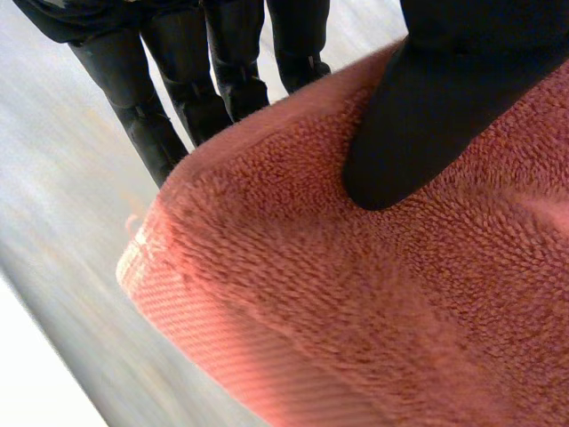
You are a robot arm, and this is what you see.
point (132, 221) to point (391, 27) dist (cm): 53
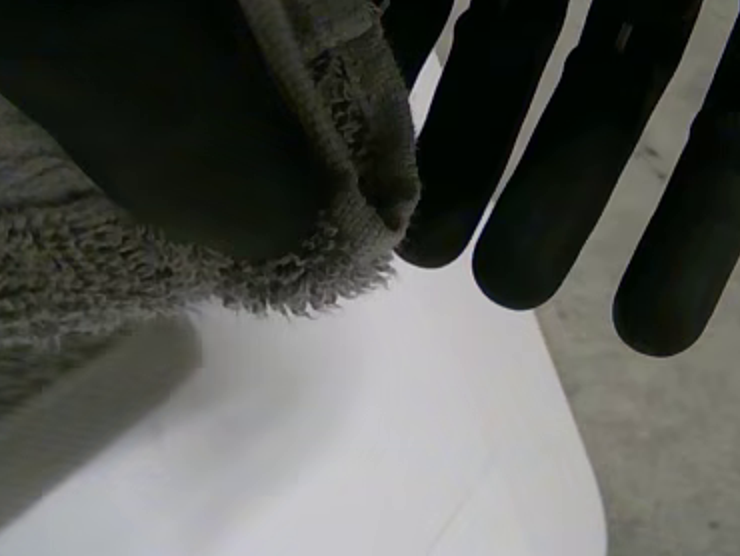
point (509, 481) to point (377, 383) dist (cm): 13
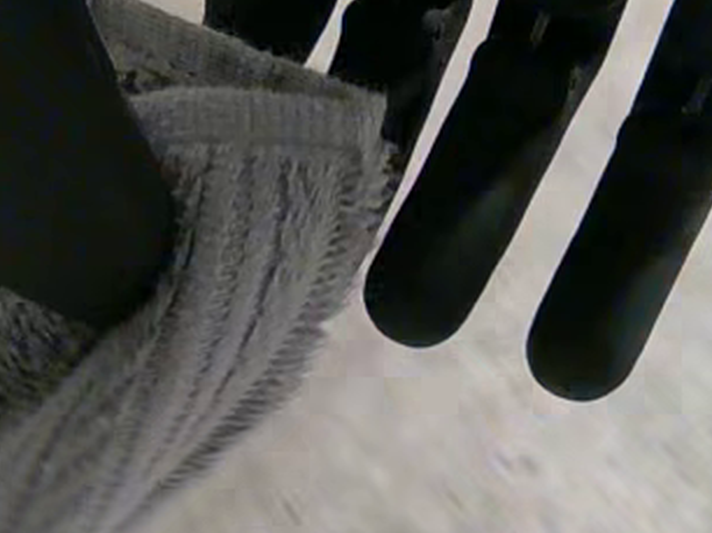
point (613, 431) to point (378, 361) dist (cm): 19
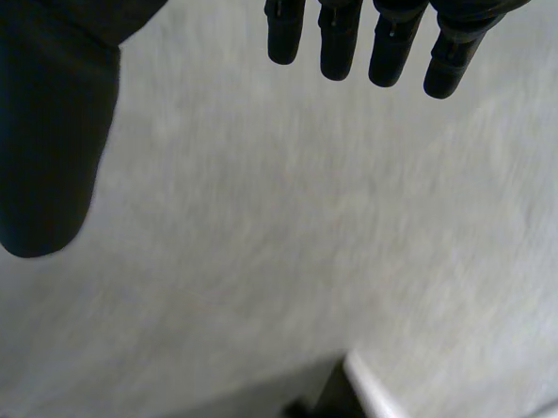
point (61, 294) to point (554, 235) dist (cm): 124
